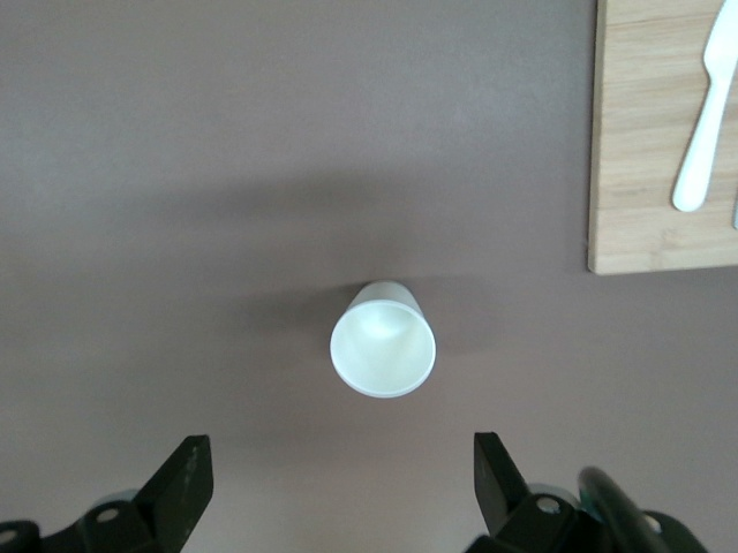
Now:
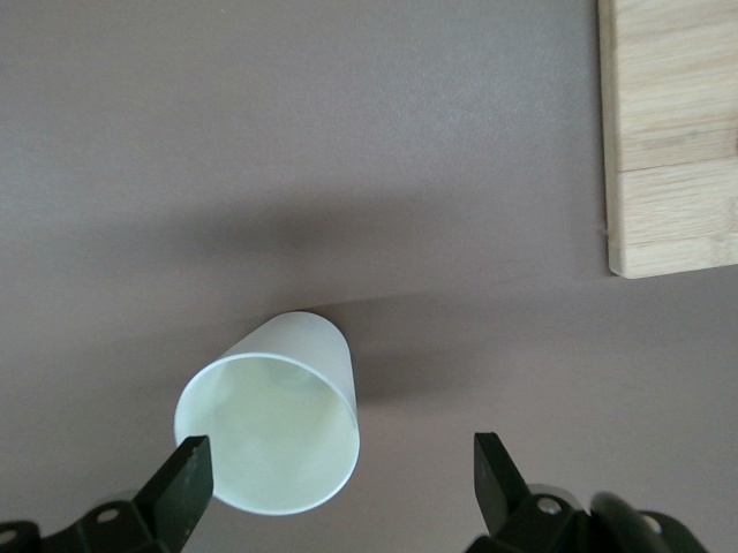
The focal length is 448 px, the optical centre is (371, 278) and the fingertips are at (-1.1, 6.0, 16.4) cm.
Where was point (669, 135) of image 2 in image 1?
[628, 189]
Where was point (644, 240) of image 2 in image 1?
[609, 252]
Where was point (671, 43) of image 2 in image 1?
[634, 136]
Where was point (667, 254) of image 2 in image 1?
[622, 261]
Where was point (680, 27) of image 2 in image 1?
[640, 126]
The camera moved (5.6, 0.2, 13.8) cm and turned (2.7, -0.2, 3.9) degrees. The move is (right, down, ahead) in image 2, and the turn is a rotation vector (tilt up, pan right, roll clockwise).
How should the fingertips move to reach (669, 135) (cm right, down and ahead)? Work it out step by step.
In image 1: (628, 189)
Lens distortion: small
Corrected for the turn = (628, 189) rotated by (-2.7, 0.2, -3.9) degrees = (622, 193)
Parallax in y = 193 - 135 = 58 px
Pixels from centre = 193 - 278 = -85 px
Depth = (focal length · move down - pixels from centre · move ahead) / parallax = (448 · 0.2 - (-85) · 13.8) / 58 = (89.6 - (-1173)) / 58 = 1262.6 / 58 = 21.8 cm
Right of the camera ≈ 14.7 cm
Down from the camera ≈ -7.0 cm
Offset = (right, down, depth) - fingertips = (14.7, -7.0, 21.8) - (-1.1, 6.0, 16.4) = (15.8, -13.0, 5.4) cm
Between the fingers? no
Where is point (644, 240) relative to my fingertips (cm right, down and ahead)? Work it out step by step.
In image 1: (609, 252)
Lens distortion: small
Corrected for the turn = (609, 252) rotated by (-2.7, 0.2, -3.9) degrees = (609, 257)
Parallax in x = 609 - 644 = -35 px
Pixels from centre = 609 - 371 = 238 px
Depth = (focal length · move right - pixels from centre · move ahead) / parallax = (448 · 5.6 - 238 · 13.8) / (-35) = (2508.8 - 3284.4) / (-35) = -775.6 / (-35) = 22.2 cm
Right of the camera = (x - centre x) · depth / focal length = (644 - 371) · 22.2 / 448 = 13.5 cm
Down from the camera = (y - centre y) · depth / focal length = (240 - 278) · 22.2 / 448 = -1.9 cm
Offset = (right, down, depth) - fingertips = (13.5, -1.9, 22.2) - (-1.1, 6.0, 16.4) = (14.6, -7.9, 5.8) cm
Between the fingers? no
